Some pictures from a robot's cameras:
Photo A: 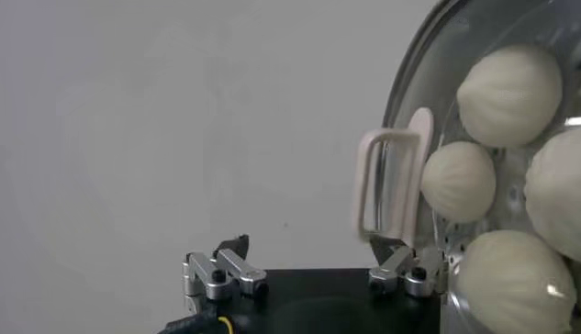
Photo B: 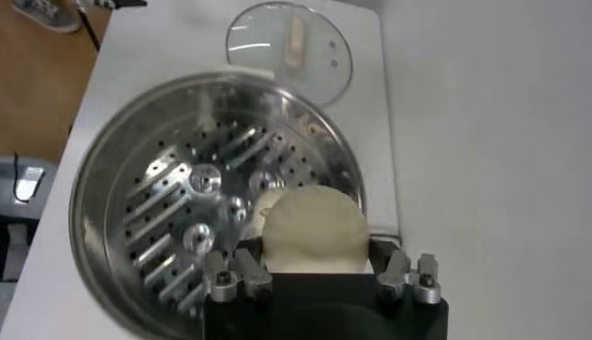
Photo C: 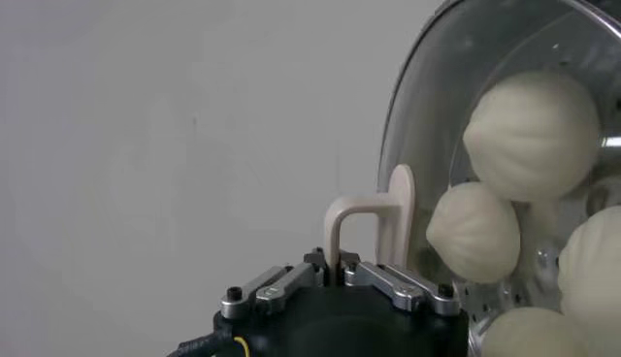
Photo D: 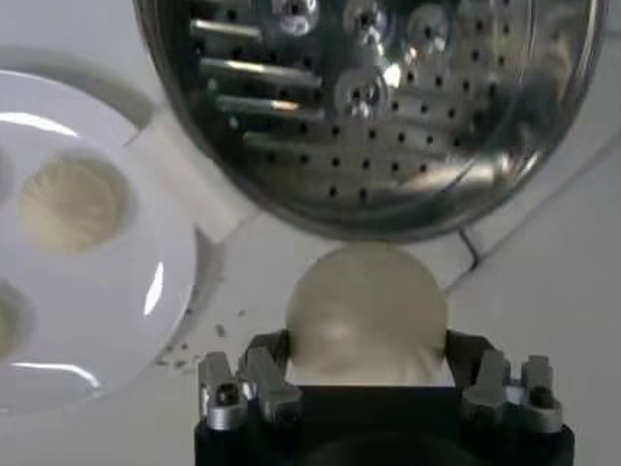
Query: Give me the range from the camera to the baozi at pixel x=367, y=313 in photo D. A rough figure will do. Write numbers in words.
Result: Twenty-three centimetres
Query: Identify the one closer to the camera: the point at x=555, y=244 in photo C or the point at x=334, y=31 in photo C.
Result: The point at x=555, y=244 in photo C
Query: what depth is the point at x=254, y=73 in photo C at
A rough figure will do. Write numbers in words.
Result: Forty-eight centimetres
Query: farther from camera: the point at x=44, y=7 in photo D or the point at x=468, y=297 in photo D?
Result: The point at x=468, y=297 in photo D
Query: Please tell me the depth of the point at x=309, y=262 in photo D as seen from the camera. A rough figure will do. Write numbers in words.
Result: Fifty-three centimetres
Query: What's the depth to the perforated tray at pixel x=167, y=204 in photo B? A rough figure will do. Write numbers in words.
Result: Thirty-seven centimetres
